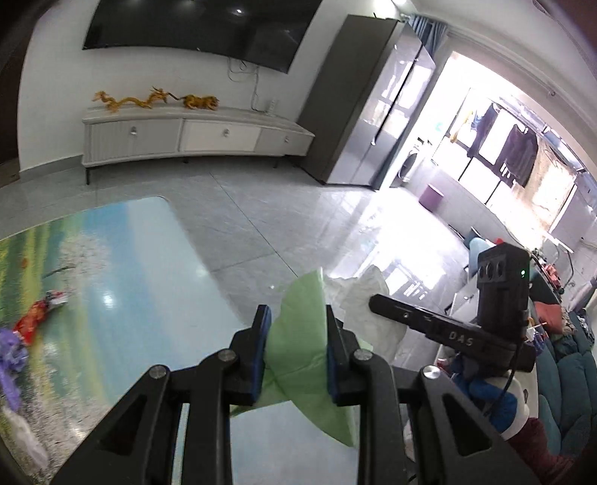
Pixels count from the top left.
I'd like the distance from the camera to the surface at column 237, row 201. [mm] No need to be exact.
1365 millimeters.

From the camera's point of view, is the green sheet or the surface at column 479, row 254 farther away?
The surface at column 479, row 254.

